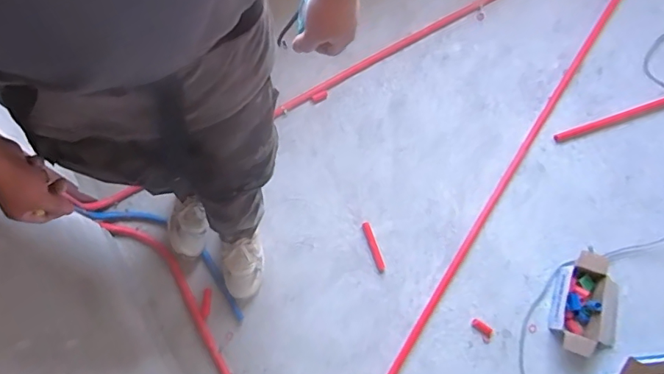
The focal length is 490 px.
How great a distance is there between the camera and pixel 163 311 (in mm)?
1284

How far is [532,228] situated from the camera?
1.530 m

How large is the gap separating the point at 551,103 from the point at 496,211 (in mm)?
384

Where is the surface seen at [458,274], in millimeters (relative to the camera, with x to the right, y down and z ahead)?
(358, 256, 1487)

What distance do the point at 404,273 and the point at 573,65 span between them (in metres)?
0.882

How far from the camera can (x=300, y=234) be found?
4.661 feet

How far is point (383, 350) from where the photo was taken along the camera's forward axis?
54.22 inches

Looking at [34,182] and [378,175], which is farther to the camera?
[378,175]

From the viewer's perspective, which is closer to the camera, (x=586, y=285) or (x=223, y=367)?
(x=223, y=367)

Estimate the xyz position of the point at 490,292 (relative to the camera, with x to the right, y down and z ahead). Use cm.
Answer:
(44.6, 30.4, 148.2)

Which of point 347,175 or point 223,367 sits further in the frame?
point 347,175

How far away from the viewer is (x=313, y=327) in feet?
4.429

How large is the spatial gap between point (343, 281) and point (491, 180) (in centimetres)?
54.0

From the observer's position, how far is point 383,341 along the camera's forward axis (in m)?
1.385

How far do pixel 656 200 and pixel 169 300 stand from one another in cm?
145.6

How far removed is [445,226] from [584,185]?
0.446 m

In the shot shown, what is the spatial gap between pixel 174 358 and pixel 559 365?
1.056m

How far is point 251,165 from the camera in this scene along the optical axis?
72.4 cm

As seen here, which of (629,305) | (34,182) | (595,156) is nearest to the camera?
(34,182)

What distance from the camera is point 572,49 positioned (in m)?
1.715

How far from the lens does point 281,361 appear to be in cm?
132.9

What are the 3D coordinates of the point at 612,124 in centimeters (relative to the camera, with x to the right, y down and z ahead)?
(85.5, -19.4, 166.0)

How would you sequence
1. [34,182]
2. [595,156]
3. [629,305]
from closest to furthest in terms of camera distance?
[34,182] < [629,305] < [595,156]
